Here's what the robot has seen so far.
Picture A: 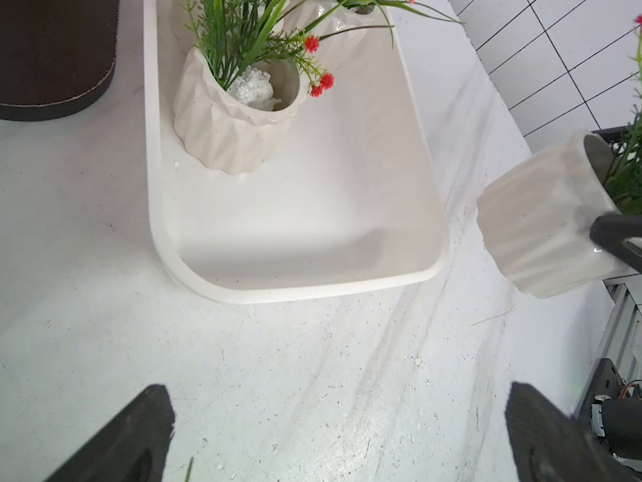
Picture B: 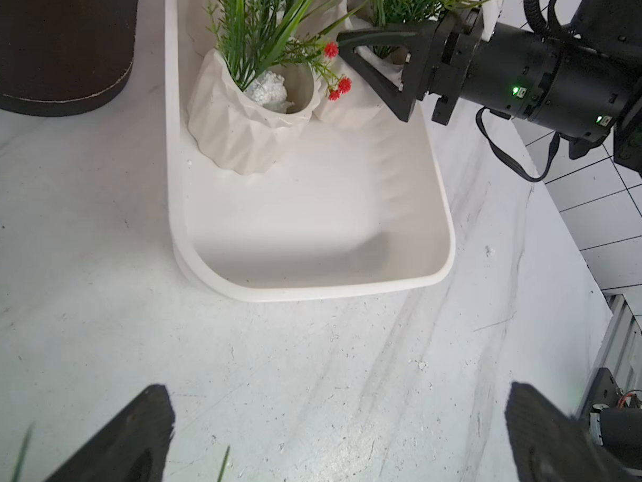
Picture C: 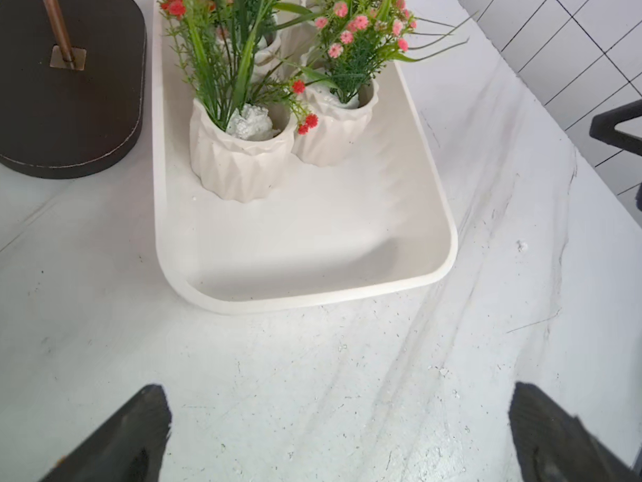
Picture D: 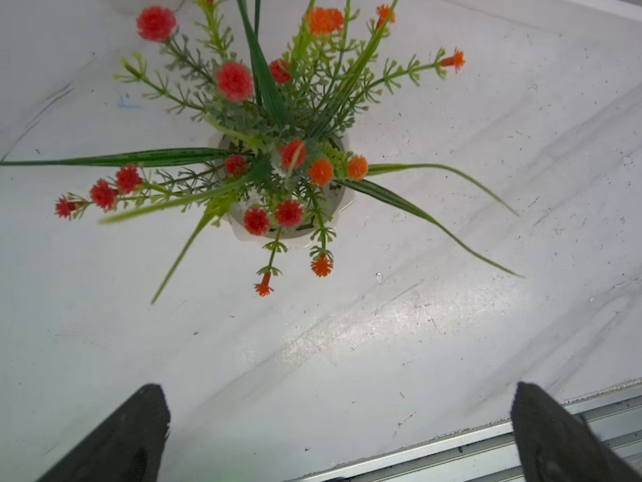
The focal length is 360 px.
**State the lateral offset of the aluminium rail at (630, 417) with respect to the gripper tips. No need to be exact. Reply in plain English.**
Maybe 27 cm right.

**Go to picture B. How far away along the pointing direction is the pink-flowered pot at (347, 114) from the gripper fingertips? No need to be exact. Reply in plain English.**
Around 29 cm to go.

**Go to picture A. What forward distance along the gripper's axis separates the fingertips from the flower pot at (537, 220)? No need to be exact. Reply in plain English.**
14 cm in the pointing direction.

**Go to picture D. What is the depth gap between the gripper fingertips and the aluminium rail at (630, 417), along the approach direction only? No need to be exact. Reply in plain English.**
14 cm ahead.

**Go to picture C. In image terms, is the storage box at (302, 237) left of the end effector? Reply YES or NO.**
YES.

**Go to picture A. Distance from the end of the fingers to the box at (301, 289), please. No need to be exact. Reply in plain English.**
The fingertips are 13 cm from the box at (301, 289).

